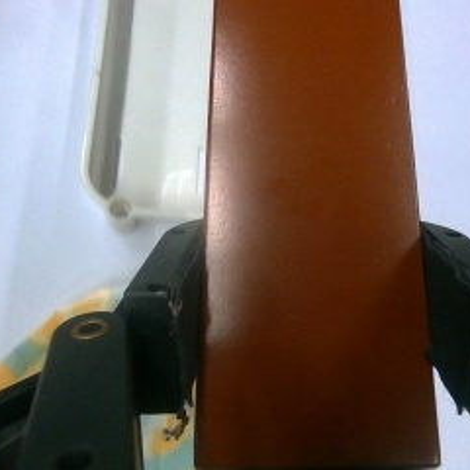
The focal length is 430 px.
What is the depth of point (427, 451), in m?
0.075
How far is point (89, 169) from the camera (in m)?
0.246
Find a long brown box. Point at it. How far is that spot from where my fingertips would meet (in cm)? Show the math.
Where the fingertips would meet: pixel (301, 259), depth: about 11.2 cm
Long brown box: pixel (316, 376), depth: about 7.6 cm
Ahead = object depth - fingertip depth = 7.6 - 11.2 = -3.6 cm
Right of the fingertips: about 0.0 cm
Down from the fingertips: about 1.9 cm
Straight-line distance = sqrt(ahead^2 + right^2 + down^2) = sqrt((-3.6)^2 + 0.0^2 + 1.9^2) = 4.1 cm
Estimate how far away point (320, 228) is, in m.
0.083
